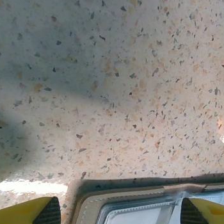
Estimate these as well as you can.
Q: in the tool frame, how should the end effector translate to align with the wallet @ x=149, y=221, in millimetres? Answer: 17 mm right, then 47 mm down.
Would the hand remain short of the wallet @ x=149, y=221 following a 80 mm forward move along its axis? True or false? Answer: False.
